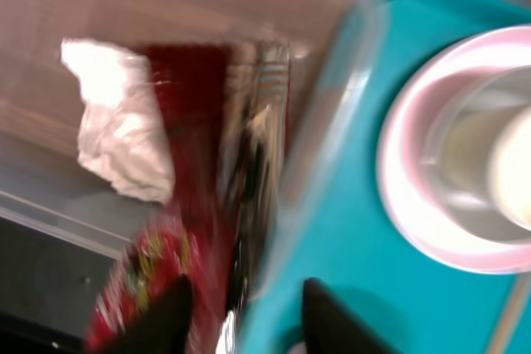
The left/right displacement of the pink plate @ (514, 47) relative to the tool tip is 7.6 inches right.
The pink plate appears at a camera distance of 9.0 inches.
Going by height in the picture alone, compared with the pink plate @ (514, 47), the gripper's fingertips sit lower.
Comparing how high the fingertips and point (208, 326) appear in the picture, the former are higher.
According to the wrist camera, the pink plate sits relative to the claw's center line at 2.2 inches up.
